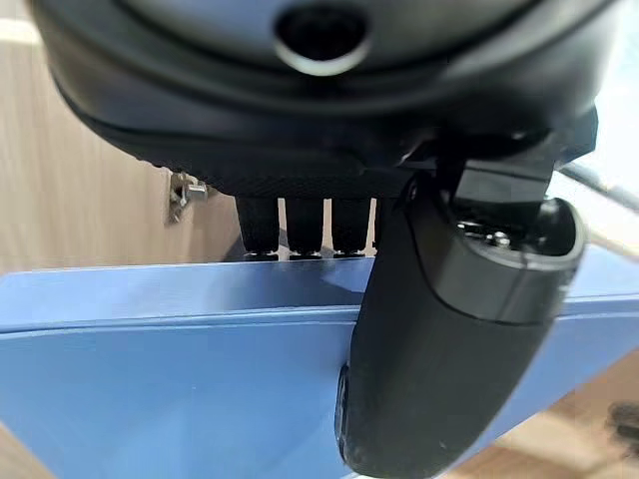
Prompt: From where this photo was taken, how far away is pixel (437, 443)? Round it.
Response: Approx. 3 inches.

Prompt: quick check: pixel (135, 298) or pixel (459, 402) closer to cam?
Response: Pixel (459, 402).

Prompt: is pixel (139, 361) closer than 5.5 inches to the camera
(Y/N)
Response: Y.

